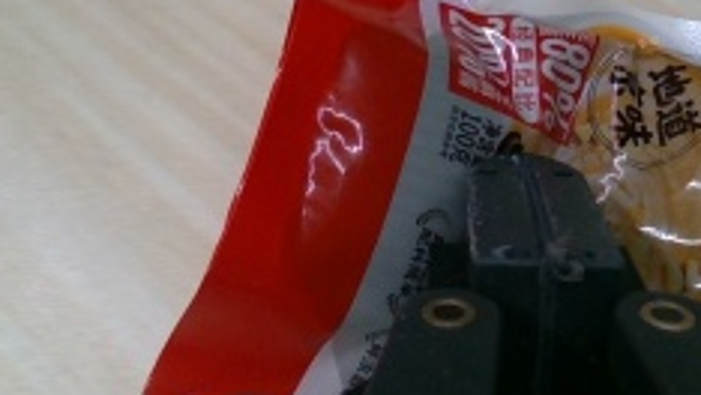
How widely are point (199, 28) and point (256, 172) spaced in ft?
0.163

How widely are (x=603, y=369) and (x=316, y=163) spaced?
0.157 feet

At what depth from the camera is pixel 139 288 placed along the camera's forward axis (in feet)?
0.398

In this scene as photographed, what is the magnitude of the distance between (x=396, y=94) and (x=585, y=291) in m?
0.040

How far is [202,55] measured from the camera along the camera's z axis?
0.438 ft

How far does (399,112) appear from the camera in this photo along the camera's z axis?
0.310ft

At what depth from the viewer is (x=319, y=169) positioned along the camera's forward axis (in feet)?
0.314

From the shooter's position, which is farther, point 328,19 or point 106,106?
point 106,106

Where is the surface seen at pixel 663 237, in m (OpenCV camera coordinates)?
(0.044, 0.006, 0.087)

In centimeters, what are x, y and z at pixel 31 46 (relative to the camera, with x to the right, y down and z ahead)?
(-6.3, -3.1, 14.0)

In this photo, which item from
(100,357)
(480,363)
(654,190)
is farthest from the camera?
(100,357)

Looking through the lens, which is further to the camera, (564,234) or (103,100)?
(103,100)

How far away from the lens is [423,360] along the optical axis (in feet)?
0.209

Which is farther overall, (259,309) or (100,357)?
(100,357)

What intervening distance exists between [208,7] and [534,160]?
0.078m

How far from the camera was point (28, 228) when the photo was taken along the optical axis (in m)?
0.128

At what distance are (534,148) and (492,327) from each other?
0.037m

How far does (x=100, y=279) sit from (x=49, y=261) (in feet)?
0.034

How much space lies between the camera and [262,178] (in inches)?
3.89

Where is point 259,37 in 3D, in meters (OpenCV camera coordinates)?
(-0.018, -0.032, 0.133)

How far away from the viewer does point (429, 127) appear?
9.4 cm

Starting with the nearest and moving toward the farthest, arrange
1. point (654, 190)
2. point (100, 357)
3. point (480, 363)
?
point (480, 363) → point (654, 190) → point (100, 357)

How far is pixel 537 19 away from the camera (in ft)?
0.328
